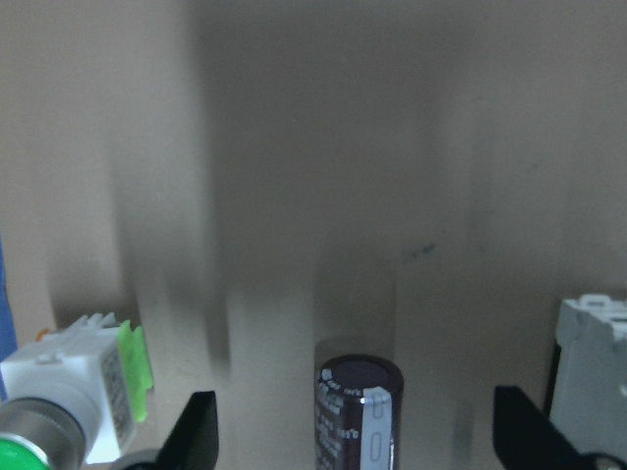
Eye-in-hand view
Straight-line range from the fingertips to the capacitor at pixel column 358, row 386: 1.5 cm.
